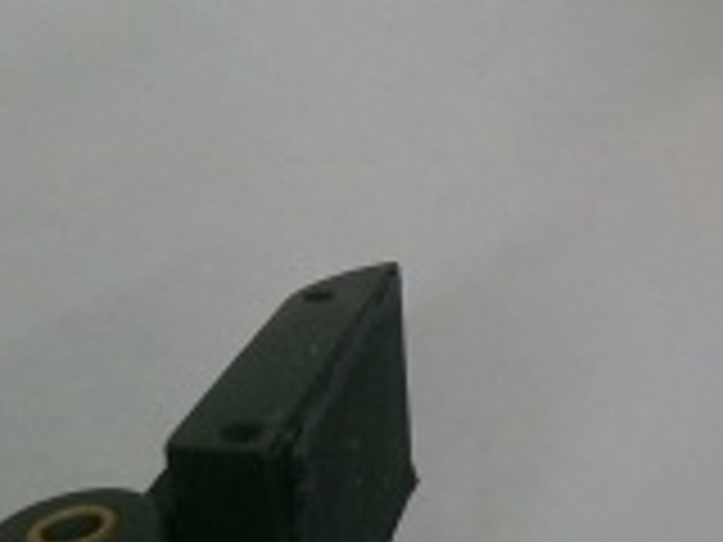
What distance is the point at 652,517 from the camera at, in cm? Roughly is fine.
Around 16 cm.

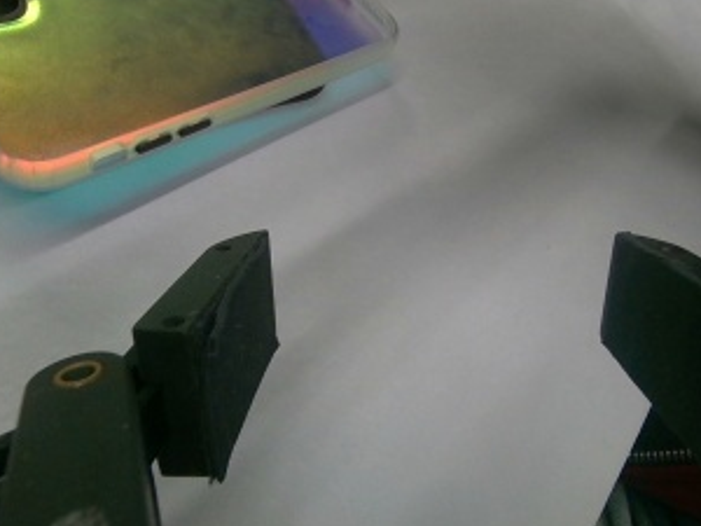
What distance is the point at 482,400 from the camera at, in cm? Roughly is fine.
Around 16 cm.

